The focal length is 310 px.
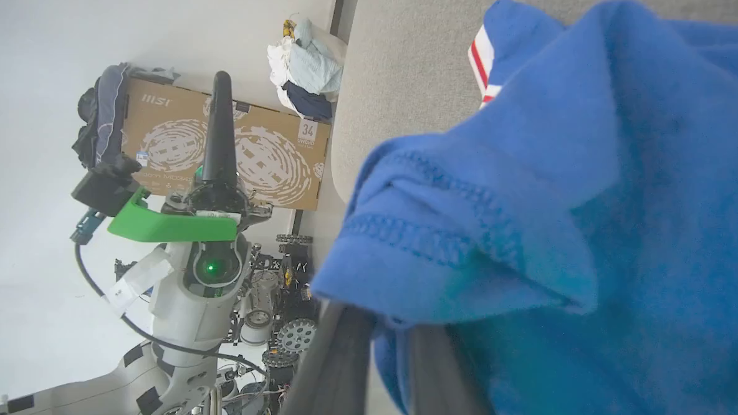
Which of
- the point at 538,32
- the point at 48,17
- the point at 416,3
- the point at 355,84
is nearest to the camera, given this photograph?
the point at 538,32

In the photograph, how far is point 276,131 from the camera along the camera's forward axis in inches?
66.04

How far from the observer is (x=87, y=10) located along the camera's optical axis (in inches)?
55.30

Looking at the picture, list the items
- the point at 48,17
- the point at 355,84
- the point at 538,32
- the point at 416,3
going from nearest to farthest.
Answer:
the point at 538,32, the point at 416,3, the point at 355,84, the point at 48,17

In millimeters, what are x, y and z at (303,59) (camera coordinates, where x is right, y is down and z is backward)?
(-292, -659, -1355)

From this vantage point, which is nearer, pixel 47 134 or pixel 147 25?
pixel 47 134

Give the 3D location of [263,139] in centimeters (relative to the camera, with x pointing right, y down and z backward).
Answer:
(-56.7, -36.6, -166.5)

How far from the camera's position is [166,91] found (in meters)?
1.518

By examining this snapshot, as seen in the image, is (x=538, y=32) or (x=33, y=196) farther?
(x=33, y=196)

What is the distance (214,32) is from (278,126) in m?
0.575

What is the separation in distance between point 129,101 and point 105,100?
9.6 centimetres

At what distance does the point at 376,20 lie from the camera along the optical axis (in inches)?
15.90

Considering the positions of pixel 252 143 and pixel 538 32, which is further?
pixel 252 143

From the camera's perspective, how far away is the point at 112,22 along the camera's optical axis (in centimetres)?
145.1

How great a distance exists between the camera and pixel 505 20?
166mm

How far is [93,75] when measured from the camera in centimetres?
146.6

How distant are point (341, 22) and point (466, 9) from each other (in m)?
1.760

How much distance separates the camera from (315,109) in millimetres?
1572

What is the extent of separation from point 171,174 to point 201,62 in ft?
1.987

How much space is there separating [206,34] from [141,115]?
528 mm

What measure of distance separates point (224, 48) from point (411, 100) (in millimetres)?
1707

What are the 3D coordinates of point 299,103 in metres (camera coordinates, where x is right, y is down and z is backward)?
(-0.350, -0.525, -1.549)

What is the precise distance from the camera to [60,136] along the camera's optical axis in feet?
4.465
